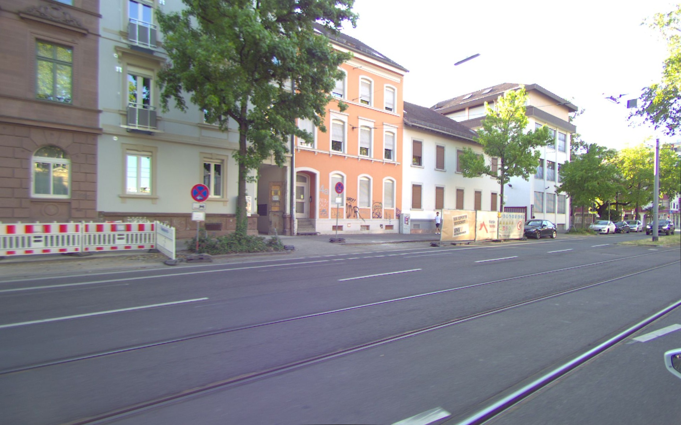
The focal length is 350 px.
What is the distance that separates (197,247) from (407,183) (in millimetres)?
17592

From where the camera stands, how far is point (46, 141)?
44.3ft

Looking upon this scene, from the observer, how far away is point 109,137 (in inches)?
580

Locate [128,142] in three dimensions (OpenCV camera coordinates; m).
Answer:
(-9.34, -3.02, 15.17)

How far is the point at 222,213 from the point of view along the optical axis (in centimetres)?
1763

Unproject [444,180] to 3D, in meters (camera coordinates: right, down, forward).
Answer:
(8.47, -2.75, 29.12)

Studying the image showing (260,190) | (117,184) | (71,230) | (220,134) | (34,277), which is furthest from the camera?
(260,190)

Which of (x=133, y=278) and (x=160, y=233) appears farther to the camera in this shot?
(x=160, y=233)

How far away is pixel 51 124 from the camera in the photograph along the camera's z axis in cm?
1345

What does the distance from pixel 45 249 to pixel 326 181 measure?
13926 millimetres

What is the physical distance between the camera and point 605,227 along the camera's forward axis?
38.2 metres

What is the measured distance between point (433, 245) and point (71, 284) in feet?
47.4

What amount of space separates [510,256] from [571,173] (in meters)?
30.7

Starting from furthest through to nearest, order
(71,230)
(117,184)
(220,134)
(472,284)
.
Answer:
1. (220,134)
2. (117,184)
3. (71,230)
4. (472,284)

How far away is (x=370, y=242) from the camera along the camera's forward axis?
1837 centimetres

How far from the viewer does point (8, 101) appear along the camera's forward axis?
42.1 ft

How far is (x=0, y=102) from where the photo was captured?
12.7 metres

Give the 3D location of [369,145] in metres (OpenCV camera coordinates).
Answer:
(1.81, -4.59, 23.89)

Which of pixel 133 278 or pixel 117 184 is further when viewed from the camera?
pixel 117 184

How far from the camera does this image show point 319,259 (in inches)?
462

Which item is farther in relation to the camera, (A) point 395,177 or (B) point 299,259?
(A) point 395,177

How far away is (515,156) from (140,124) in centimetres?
2179

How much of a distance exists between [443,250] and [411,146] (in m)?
13.3
